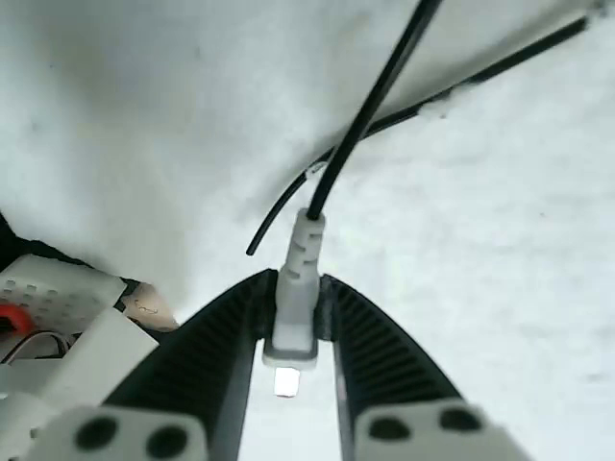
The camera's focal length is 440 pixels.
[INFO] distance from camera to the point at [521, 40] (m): 0.121
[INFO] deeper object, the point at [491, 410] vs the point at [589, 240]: point at [491, 410]
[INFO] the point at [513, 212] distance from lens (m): 0.151
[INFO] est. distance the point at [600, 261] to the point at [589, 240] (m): 0.011
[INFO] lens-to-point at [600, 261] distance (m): 0.155
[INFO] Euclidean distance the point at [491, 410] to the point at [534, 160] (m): 0.133
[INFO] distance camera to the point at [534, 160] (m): 0.139
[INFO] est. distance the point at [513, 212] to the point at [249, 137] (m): 0.096
